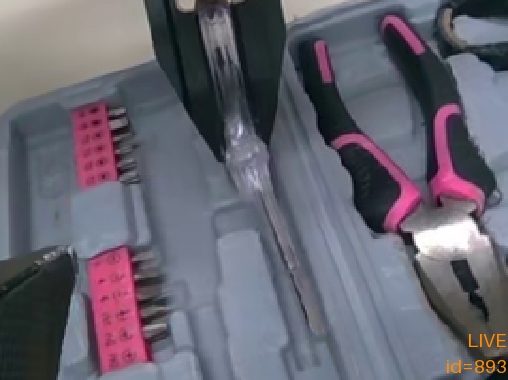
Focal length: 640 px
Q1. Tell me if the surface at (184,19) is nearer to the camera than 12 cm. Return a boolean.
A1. false

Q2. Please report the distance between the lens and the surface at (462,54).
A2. 26.6 cm

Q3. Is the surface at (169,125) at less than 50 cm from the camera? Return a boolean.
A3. true

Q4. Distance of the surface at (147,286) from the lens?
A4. 23.3 cm

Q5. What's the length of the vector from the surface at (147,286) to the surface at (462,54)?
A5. 15.6 cm

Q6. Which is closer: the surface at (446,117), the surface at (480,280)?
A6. the surface at (480,280)

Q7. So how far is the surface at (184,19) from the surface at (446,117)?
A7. 10.5 cm

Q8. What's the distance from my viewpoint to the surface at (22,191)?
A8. 27.1 cm

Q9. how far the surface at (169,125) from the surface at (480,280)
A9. 14.5 cm

